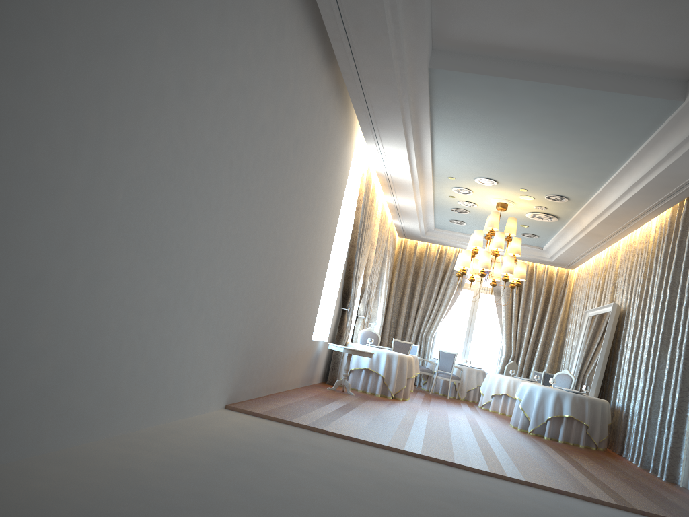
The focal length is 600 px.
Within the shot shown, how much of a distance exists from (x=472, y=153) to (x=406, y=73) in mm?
3099

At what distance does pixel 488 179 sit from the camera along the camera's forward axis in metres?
11.0

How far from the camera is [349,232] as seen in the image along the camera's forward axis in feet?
36.7

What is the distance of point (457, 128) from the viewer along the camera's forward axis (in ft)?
29.4

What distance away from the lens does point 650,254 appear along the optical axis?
10.4 m

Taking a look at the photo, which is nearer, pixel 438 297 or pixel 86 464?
pixel 86 464

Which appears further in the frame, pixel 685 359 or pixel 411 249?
pixel 411 249

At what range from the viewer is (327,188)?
28.4 feet

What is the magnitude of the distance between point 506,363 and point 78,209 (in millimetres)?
14806

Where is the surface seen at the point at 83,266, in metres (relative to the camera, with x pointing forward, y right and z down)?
(3.36, -1.47, 0.04)

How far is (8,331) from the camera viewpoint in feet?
9.45

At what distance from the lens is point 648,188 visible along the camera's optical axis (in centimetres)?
894

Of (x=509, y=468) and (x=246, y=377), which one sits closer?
(x=509, y=468)

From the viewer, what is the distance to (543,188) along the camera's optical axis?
10.9m

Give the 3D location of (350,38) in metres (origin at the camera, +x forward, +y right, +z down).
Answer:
(6.41, 0.06, -2.36)

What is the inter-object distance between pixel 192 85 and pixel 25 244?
1.80 metres

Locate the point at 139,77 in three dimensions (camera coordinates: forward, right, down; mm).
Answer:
(3540, -1215, -1072)

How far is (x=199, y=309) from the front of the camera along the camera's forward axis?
5039 mm

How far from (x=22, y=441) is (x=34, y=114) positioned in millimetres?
1688

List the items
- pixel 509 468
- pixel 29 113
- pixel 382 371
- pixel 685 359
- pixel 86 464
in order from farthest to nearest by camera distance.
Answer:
1. pixel 382 371
2. pixel 685 359
3. pixel 509 468
4. pixel 86 464
5. pixel 29 113

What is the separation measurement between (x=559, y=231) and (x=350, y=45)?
8.78 metres

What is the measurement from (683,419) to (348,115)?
20.7 ft

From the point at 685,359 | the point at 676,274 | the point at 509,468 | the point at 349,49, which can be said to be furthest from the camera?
the point at 676,274
